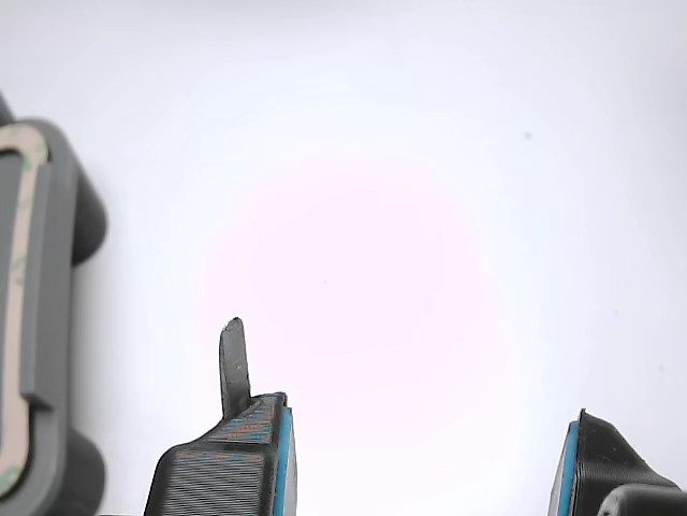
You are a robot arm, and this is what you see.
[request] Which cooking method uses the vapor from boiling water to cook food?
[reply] Steaming
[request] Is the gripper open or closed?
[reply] The gripper is open, with a clear gap between its two fingers.
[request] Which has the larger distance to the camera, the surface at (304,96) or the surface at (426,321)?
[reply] the surface at (304,96)
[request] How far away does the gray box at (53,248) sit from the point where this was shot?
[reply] 25.1 cm
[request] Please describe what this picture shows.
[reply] The picture shows two dark gripper fingers with blue layers on their inner sides above a plain white surface, with part of a gray plastic object visible at the left.
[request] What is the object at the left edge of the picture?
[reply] It is a gray, rounded plastic object with a pale strip running along its inner edge.
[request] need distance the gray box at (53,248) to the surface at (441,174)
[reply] 18.0 cm
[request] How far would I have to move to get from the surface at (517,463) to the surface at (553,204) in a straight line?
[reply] 12.3 cm
